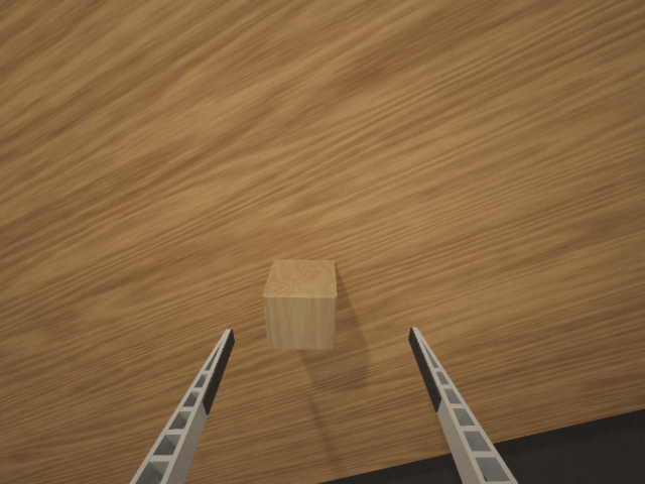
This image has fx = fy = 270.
1. I need the actual distance from the spot at <243, 408> to the cube at <300, 305>, not the on-screen one. A rough figure will do. Write numbers in words.
nineteen centimetres
2. Estimate how far from the lens the spot at <243, 408> is. A rough figure will do. Write numbers in words.
twenty-nine centimetres
3. Tell me how far into the scene the cube at <300, 305> sits, measured from the camera. A rough figure will do. Write numbers in words.
seventeen centimetres
4. Depth estimate for the spot at <395, 187>, please. A rough figure will do. Write numbers in words.
eighteen centimetres
5. Depth reading at the spot at <318, 70>? A rough figure will do. Write numbers in words.
sixteen centimetres
6. What distance separates the spot at <339, 116> from the camera? A rough figure will do. Write numbers in words.
seventeen centimetres
7. Distance of the spot at <11, 260> from the lens? A rough figure will do. Write numbers in words.
twenty-one centimetres
